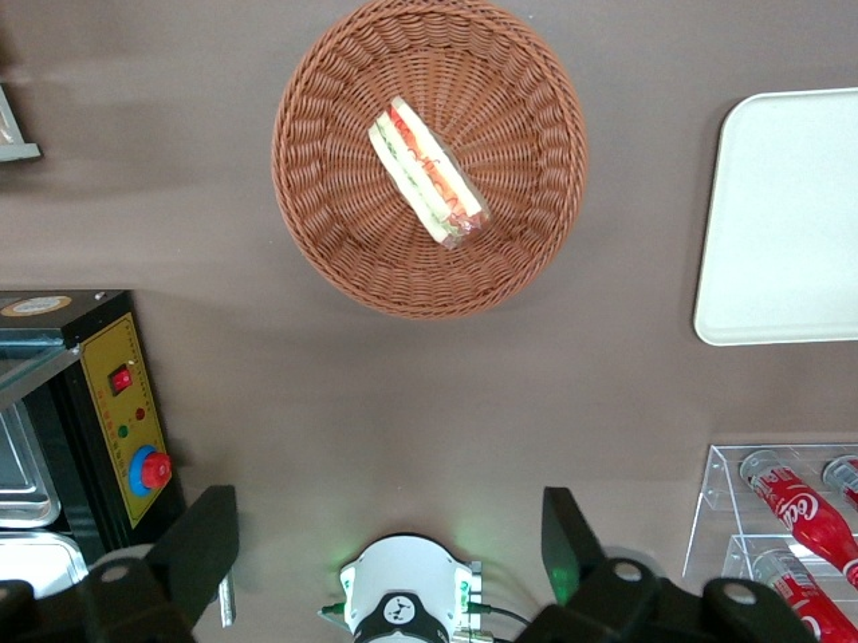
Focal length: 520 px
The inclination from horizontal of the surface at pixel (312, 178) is 57 degrees.
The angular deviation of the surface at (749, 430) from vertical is 90 degrees.
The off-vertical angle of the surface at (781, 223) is 90 degrees.
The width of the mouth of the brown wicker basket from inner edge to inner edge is 27.3 centimeters.
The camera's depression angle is 68 degrees.
